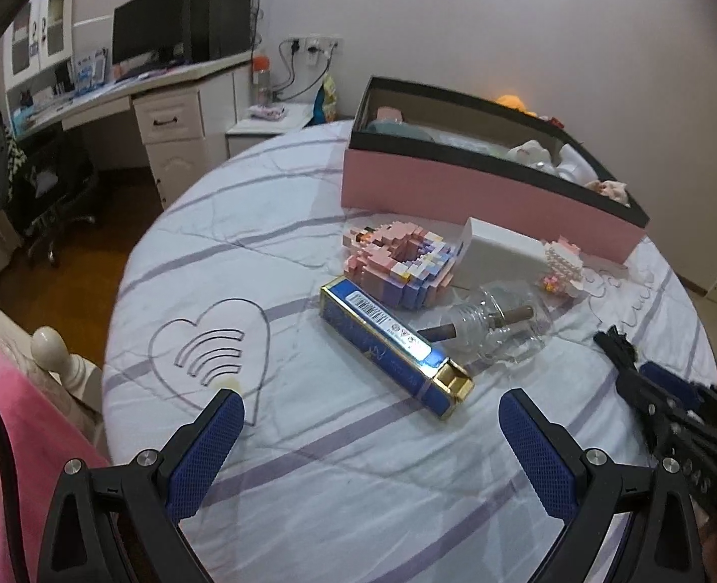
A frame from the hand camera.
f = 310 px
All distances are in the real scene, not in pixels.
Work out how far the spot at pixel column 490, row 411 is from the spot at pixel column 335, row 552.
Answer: 8.8 cm
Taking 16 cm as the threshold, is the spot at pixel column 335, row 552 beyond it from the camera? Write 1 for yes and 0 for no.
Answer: 0
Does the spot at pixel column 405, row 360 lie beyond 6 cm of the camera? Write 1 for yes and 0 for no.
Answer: 1
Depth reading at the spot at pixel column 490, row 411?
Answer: 12.2 cm
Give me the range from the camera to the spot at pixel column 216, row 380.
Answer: 12.0 cm
